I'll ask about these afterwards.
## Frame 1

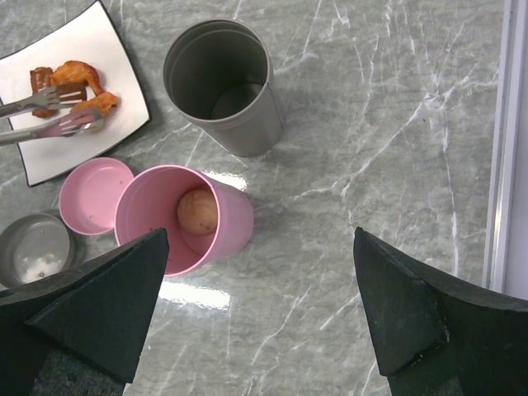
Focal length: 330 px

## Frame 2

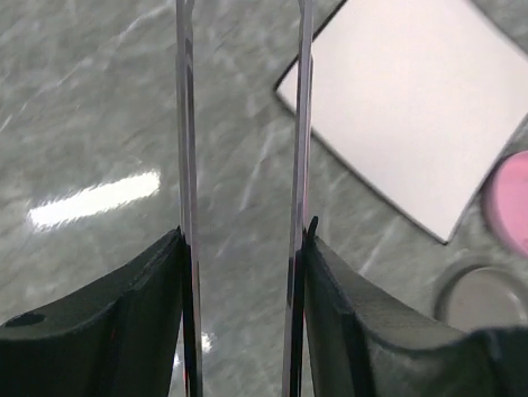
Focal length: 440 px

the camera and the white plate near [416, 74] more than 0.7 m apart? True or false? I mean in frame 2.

false

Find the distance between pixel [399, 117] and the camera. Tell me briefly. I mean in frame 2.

Depth: 0.408 m.

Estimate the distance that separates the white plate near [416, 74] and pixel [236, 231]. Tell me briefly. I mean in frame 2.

0.224 m

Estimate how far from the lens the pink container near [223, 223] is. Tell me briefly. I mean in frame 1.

The depth is 0.298 m.

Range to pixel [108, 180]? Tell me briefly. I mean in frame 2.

I'd say 0.354 m.

